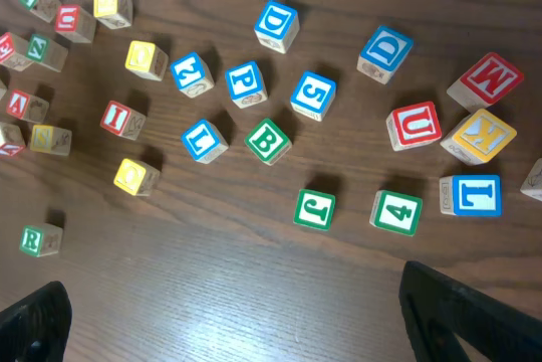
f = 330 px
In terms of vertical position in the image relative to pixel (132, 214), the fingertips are further down.
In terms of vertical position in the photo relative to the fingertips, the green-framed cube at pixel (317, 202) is further up.
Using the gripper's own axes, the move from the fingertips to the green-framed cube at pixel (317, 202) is 3.1 inches right, 2.4 inches down and 6.7 inches forward.
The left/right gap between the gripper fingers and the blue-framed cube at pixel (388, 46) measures 5.2 inches right.
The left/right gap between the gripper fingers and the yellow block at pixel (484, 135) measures 7.6 inches right.
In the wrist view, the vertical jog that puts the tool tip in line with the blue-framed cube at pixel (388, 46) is 2.4 inches up.
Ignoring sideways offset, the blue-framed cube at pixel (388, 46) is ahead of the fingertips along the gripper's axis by 8.4 inches.
